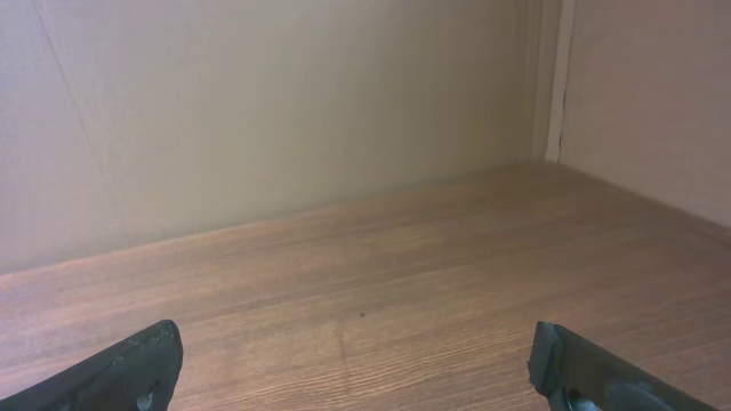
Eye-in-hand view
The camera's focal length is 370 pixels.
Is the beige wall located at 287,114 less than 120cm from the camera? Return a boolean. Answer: True
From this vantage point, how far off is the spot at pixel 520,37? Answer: I'd estimate 62.1cm.
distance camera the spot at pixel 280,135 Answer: 58.8cm, roughly.
